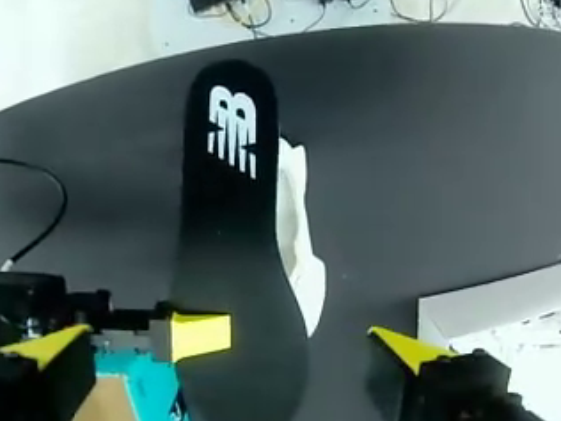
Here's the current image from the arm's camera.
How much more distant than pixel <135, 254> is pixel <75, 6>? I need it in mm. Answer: 638 mm.
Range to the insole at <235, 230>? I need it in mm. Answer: 224 mm or so.
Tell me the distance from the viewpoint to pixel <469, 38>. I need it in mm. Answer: 474 mm.
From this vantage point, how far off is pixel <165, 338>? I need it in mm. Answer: That's 197 mm.
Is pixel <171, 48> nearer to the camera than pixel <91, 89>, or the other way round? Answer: Pixel <91, 89>, it seems.
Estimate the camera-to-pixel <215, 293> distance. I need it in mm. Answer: Pixel <215, 293> sits about 223 mm away.
